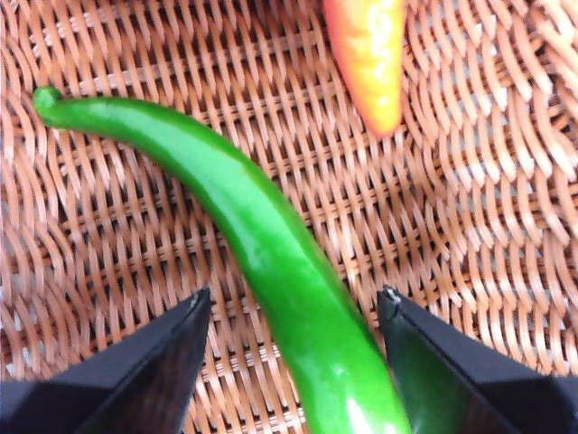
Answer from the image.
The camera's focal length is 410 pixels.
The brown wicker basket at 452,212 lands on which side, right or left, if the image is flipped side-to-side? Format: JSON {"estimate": "left"}
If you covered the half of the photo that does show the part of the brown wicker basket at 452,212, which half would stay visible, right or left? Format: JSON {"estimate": "left"}
